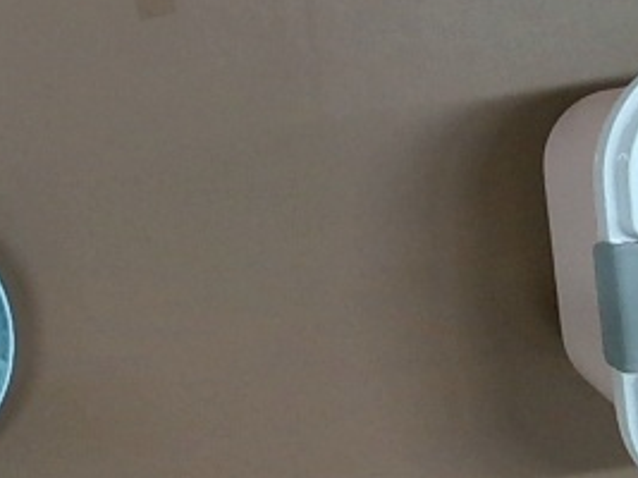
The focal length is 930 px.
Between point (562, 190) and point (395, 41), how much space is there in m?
0.14

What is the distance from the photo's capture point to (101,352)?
583mm

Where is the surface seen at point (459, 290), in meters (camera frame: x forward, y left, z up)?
(0.618, -0.089, -0.033)

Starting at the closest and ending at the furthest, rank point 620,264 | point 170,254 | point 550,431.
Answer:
point 620,264
point 170,254
point 550,431

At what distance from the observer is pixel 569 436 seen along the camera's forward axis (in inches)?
25.42

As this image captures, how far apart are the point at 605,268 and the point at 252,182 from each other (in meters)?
0.22

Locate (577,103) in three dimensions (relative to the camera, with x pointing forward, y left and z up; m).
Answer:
(0.596, -0.158, 0.084)

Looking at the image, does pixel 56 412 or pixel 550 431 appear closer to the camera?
pixel 56 412

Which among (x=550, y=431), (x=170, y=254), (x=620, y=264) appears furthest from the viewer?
(x=550, y=431)

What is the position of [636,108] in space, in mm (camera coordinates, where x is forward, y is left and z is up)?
(468, -152, 64)

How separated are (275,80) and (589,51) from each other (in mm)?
201

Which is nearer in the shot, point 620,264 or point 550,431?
point 620,264

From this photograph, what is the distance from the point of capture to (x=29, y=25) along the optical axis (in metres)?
0.55

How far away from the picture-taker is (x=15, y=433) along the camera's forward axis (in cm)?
58.1

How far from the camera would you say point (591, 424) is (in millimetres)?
647

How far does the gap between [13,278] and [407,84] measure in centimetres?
27.7

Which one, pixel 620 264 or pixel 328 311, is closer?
pixel 620 264

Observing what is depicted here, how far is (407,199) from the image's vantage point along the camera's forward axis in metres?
0.60

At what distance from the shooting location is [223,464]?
607 mm

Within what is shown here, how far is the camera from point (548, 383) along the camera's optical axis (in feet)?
2.09

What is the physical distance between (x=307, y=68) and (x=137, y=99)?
10.8cm

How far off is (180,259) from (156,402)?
95 millimetres

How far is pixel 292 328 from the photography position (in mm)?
603
